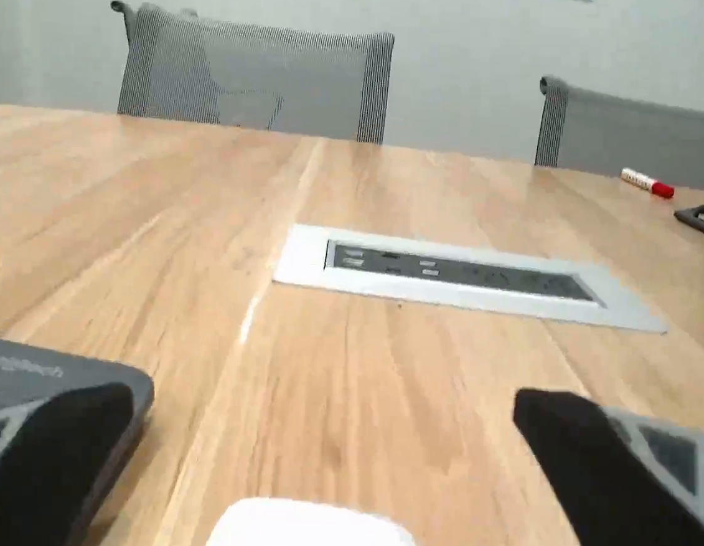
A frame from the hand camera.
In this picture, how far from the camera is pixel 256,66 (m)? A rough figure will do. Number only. 1.01
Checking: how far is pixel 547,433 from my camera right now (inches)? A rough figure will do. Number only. 4
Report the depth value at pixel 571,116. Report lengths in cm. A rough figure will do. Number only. 103
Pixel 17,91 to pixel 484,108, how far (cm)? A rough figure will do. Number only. 222
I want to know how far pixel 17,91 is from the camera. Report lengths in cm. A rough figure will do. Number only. 272
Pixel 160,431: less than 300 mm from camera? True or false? True.
